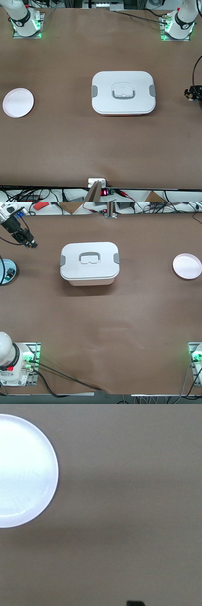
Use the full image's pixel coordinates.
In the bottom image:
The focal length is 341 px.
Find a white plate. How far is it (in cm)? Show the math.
Position in the image: (1, 471)
Opposite edges: (0, 414), (0, 527)
Size in the image = 527 - 414 = 113 px
Physical size: about 18.3 cm
Depth = focal length * physical size / size in the image = 341 * 18.3 / 113 = 55.2 cm
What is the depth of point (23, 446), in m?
0.542
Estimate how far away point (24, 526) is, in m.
0.572
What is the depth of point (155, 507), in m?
0.564
